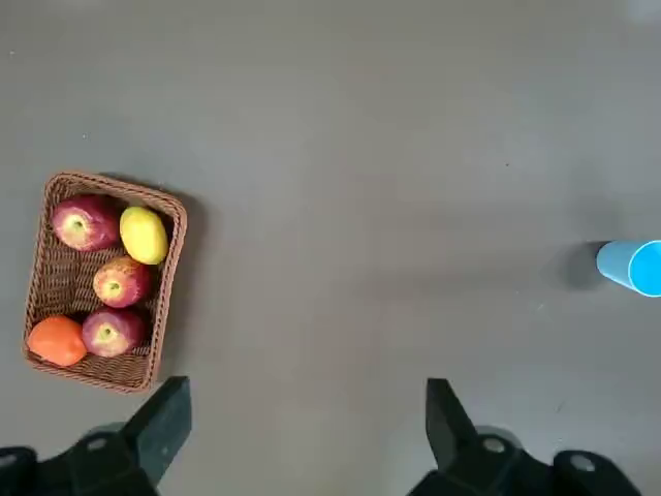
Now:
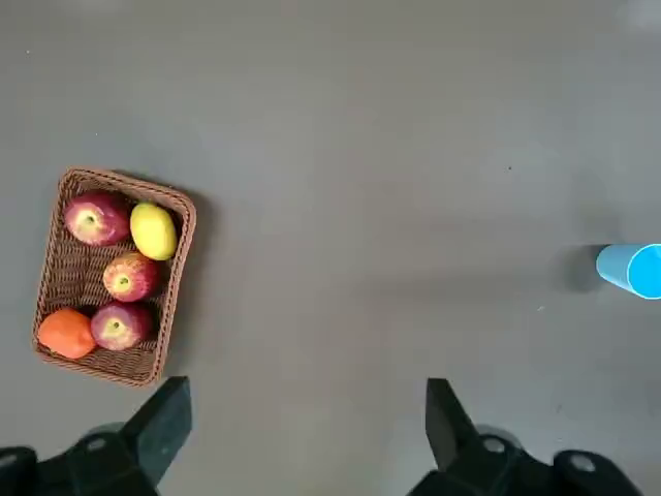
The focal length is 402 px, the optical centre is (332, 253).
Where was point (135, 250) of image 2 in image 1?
[126, 255]
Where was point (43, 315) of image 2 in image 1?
[33, 322]
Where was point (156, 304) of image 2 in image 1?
[148, 309]
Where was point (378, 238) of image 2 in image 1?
[374, 238]
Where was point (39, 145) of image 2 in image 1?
[25, 148]
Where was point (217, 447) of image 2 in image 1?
[214, 453]
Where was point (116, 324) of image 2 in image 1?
[107, 331]
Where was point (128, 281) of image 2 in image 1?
[119, 286]
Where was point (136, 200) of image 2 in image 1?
[126, 204]
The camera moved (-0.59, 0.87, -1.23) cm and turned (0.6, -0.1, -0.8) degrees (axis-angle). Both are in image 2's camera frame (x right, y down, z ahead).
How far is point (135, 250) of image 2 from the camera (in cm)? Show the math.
Same point in image 1: (126, 255)
Lens distortion: small
Corrected for the turn = (126, 255) rotated by (-0.6, 0.1, 0.8) degrees = (127, 256)
Parallax in x = 127 - 135 = -8 px, too small to triangulate
Estimated depth ≈ 61.6 cm
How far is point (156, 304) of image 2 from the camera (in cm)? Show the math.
Same point in image 1: (148, 309)
Lens distortion: small
Corrected for the turn = (148, 309) rotated by (-0.6, 0.1, 0.8) degrees = (148, 311)
Parallax in x = 148 - 156 = -8 px, too small to triangulate
Estimated depth ≈ 62.9 cm
